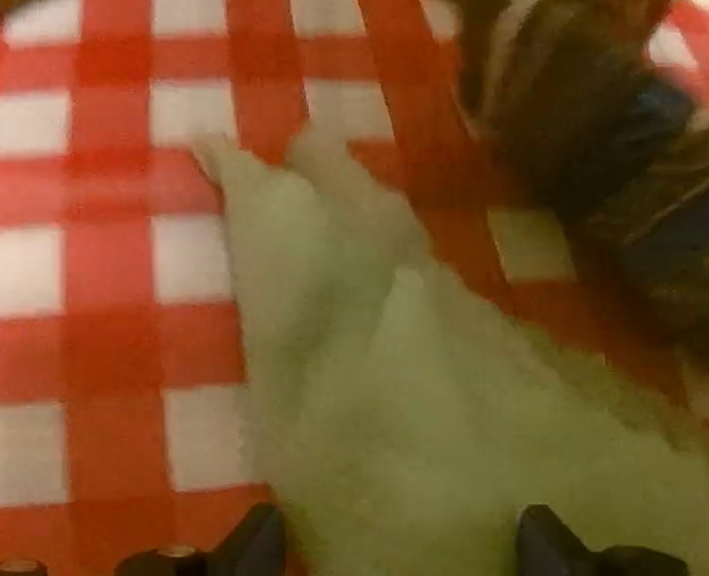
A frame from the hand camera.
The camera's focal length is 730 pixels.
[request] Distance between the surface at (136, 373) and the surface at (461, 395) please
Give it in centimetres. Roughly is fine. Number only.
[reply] 8
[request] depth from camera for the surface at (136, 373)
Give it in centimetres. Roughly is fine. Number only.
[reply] 18
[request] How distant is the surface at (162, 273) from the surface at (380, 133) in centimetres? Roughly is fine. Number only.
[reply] 9
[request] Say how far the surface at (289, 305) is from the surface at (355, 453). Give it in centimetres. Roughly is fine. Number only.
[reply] 4
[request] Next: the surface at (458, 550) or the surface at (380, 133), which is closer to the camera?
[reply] surface at (458, 550)
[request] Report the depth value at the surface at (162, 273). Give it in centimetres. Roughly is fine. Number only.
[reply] 20
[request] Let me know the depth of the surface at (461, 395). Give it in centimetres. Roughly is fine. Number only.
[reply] 18
